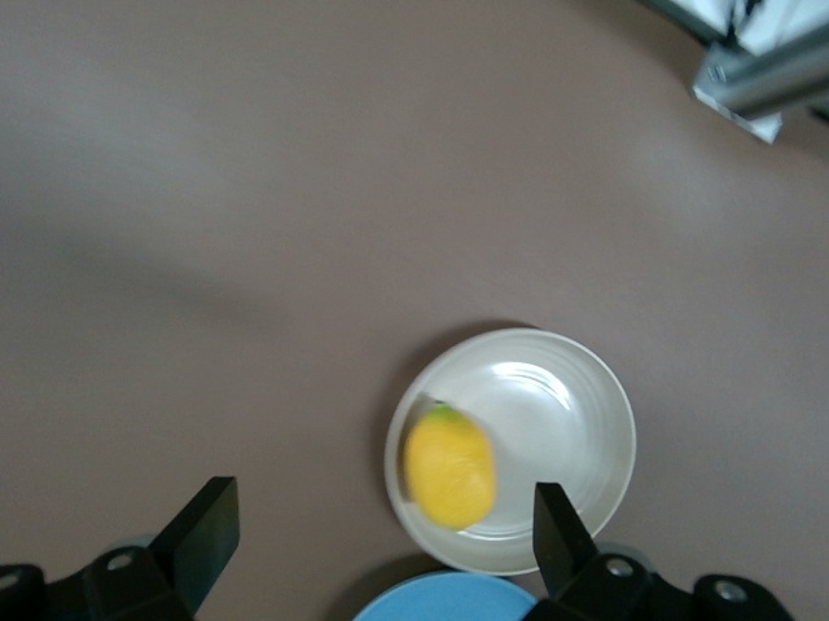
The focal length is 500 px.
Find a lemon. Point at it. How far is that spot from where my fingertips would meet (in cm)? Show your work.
Where the fingertips would meet: at (387, 505), depth ≈ 16.4 cm
Lemon: at (448, 468), depth ≈ 34.3 cm
Ahead = object depth − fingertip depth = 34.3 − 16.4 = 17.9 cm
Right of the fingertips ≈ 3.1 cm
Down from the fingertips ≈ 4.2 cm
Distance = √(ahead² + right² + down²) = √(17.9² + 3.1² + 4.2²) = 18.6 cm
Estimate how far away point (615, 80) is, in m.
0.387
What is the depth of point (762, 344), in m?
0.435
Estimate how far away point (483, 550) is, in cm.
39.5
